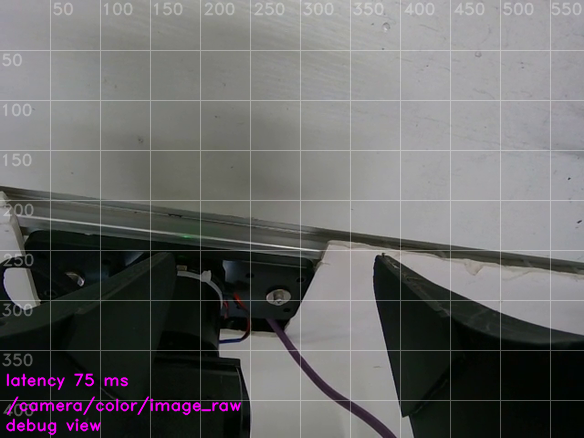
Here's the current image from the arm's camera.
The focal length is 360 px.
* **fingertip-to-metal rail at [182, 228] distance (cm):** 12
